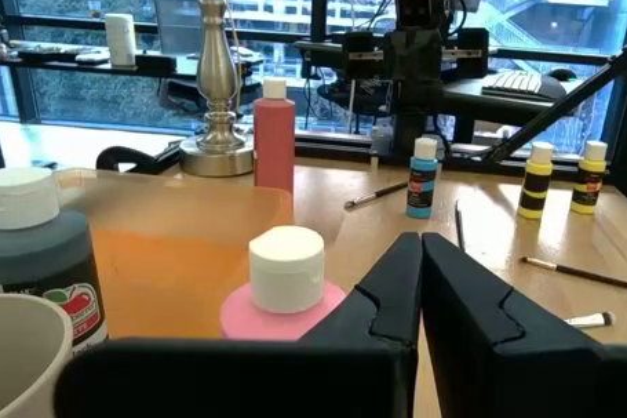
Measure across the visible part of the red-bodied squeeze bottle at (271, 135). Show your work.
Real span ≈ 4.4 cm
Opposite edges: (255, 135), (294, 135)
Apparent span = 294 - 255 = 39 px
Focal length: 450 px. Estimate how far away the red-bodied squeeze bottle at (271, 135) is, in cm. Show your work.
Distance = focal length × real span / apparent span = 450 × 4.4 / 39 = 50.8 cm
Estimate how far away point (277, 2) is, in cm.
324.1
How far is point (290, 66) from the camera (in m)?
3.380
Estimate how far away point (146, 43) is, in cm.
334.9
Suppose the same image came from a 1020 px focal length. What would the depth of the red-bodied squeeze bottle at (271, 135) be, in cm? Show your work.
Distance = focal length × real span / apparent span = 1020 × 4.4 / 39 = 115.1 cm
